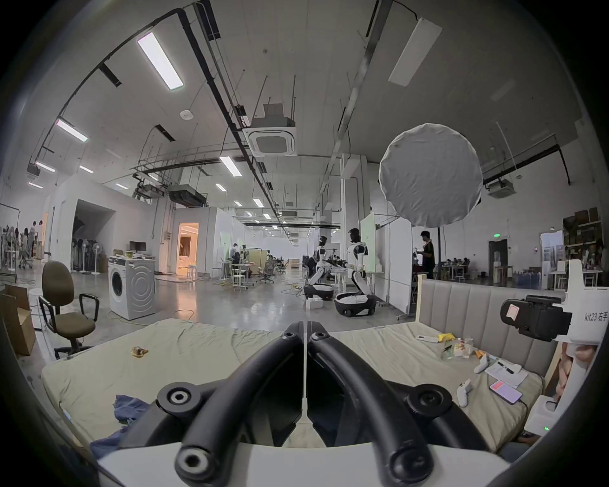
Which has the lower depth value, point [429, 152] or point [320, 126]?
point [429, 152]
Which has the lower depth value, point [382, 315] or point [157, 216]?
point [382, 315]
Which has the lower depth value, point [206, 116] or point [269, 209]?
point [206, 116]
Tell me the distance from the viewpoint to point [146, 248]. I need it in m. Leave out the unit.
5.79
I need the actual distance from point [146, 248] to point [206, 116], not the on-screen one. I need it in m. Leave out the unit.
5.81
